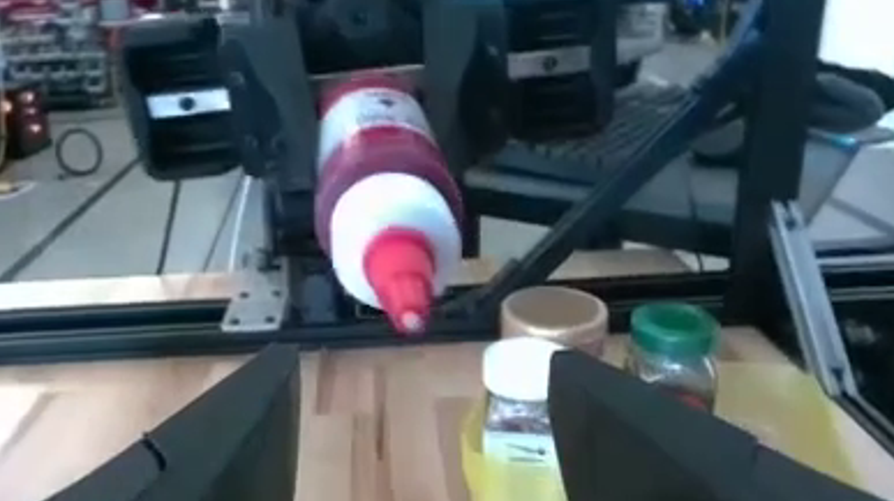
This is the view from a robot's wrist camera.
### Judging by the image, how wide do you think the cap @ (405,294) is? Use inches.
To grasp the cap @ (405,294), the gripper must open about 0.5 in.

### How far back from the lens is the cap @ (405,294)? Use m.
The z-distance from the camera to the cap @ (405,294) is 0.146 m.

